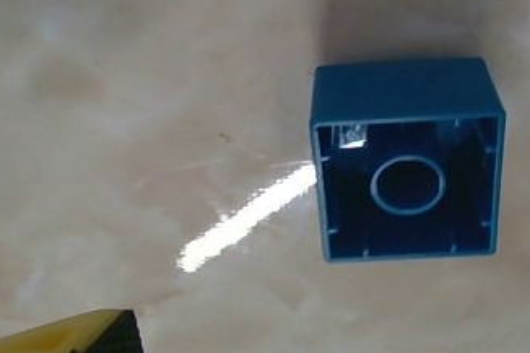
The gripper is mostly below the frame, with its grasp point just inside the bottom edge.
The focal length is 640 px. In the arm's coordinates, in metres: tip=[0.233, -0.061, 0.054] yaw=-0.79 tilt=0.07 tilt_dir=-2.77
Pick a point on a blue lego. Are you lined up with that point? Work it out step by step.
Blue lego: pixel (405, 163)
Where the gripper would land: (355, 223)
Error right in the image: about 0.009 m
Error up in the image: about 0.008 m
Image right, in the arm's axes = (cos(yaw), sin(yaw)) = (cos(-0.79), sin(-0.79)) = (0.704, -0.710)
Image up, in the arm's axes = (-sin(yaw), cos(yaw)) = (0.710, 0.704)
Move = error right * image right + error up * image up = 0.009 * (0.704, -0.710) + 0.008 * (0.710, 0.704) = (0.012, -0.001) m
New position = tip + move = (0.233, -0.061) + (0.012, -0.001) = (0.245, -0.062) m
Distance to move = sqrt(0.012^2 + (-0.001)^2) = 0.012 m
Lined up (within 0.02 m)? 0.012 < 0.02, so yes
